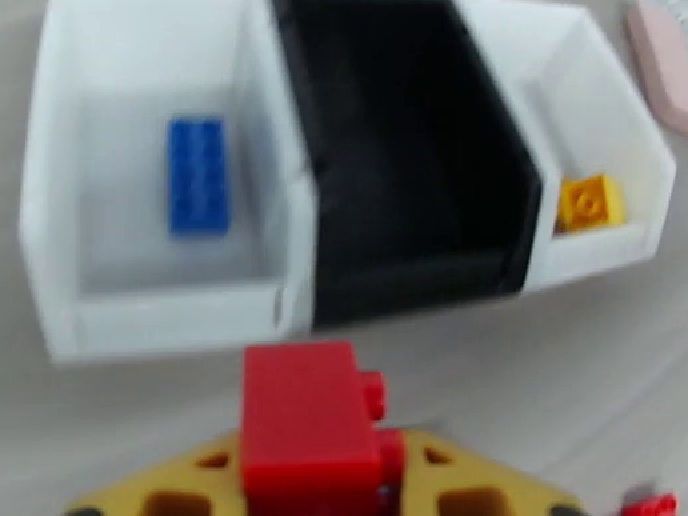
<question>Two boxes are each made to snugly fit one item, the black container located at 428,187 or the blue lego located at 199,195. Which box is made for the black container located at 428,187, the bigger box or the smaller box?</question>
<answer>the bigger box</answer>
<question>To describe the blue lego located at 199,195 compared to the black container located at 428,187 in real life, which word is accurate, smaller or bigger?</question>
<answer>smaller</answer>
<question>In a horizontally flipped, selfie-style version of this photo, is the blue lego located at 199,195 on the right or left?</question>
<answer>right</answer>
